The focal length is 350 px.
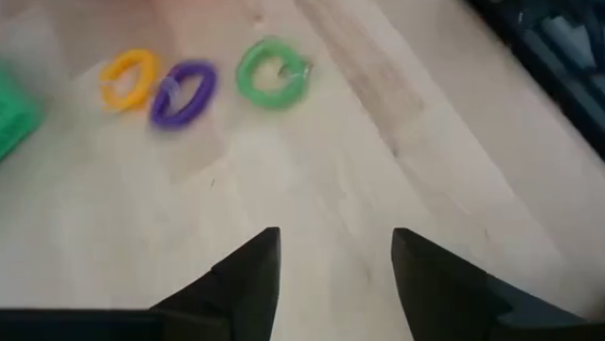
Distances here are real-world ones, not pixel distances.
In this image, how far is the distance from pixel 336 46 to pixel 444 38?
0.088 m

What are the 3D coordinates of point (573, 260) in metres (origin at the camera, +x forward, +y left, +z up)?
(0.217, -0.173, -0.057)

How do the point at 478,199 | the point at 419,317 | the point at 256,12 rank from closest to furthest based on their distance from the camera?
1. the point at 419,317
2. the point at 478,199
3. the point at 256,12

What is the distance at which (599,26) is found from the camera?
23.4cm

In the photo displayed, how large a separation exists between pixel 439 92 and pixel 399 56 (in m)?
0.045

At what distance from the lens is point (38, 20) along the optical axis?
36.0 centimetres

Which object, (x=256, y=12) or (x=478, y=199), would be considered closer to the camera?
(x=478, y=199)

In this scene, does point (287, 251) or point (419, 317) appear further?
point (287, 251)

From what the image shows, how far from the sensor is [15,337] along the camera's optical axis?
0.036 meters

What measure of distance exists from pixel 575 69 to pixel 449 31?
93 mm

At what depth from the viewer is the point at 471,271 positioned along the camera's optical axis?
0.075 metres

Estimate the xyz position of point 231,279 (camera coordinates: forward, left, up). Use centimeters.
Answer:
(6.9, 1.4, -2.2)

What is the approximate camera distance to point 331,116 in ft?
0.899

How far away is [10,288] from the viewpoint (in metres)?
0.265

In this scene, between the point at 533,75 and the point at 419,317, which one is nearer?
the point at 419,317

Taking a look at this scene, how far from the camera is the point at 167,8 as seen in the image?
0.340m

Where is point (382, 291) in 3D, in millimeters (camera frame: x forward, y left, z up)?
(227, -53, -80)

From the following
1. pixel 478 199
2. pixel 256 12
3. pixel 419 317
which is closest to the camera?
pixel 419 317

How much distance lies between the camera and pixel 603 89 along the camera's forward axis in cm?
23.0

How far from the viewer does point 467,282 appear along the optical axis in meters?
0.069

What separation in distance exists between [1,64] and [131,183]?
21.1 cm

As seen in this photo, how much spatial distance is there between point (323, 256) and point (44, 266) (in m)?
0.220

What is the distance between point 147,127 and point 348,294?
0.698 ft
